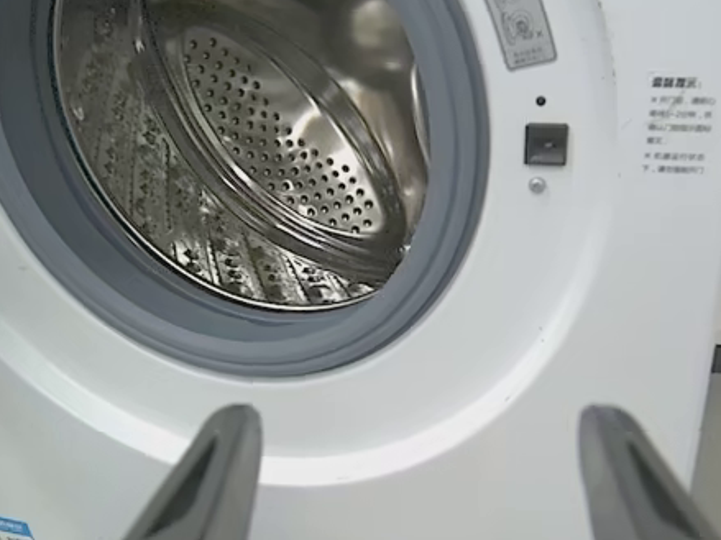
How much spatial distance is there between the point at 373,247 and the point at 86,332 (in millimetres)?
392

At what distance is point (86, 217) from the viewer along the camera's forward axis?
2.028ft

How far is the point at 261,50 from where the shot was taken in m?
0.876

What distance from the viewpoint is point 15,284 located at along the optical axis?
0.606 meters

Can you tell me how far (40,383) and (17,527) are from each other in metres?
0.179

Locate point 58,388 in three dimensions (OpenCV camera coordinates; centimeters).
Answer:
(-23.1, 9.1, 62.2)

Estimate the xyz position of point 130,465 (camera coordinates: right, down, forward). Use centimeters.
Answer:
(-18.0, 15.2, 62.4)

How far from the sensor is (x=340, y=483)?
1.847 ft

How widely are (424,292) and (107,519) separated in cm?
35.3

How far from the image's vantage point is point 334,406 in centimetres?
55.8

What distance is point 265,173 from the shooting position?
92.9 cm

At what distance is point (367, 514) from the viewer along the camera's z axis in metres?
0.569

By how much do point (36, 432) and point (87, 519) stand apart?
0.091 m

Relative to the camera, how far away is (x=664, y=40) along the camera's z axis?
0.383 metres

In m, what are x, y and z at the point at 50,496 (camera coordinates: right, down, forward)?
(-0.262, 0.190, 0.673)

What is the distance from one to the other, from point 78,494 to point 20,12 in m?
0.364

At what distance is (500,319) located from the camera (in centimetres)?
48.9
